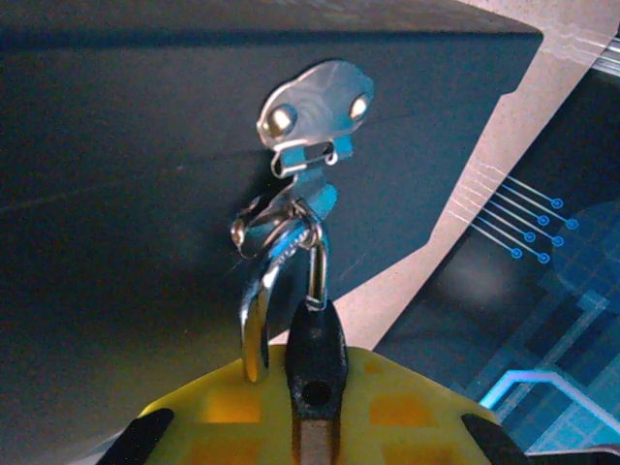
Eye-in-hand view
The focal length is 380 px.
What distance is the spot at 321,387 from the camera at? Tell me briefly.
Roughly 2.7 inches.

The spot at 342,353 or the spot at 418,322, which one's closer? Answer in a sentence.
That's the spot at 342,353.

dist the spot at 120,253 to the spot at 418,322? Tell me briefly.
Around 30.0 inches.

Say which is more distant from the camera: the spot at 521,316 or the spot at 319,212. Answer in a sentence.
The spot at 521,316 is further.

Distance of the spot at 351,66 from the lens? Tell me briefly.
2.1 inches or so.

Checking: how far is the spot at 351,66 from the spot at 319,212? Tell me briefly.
Straight line: 1.0 inches.

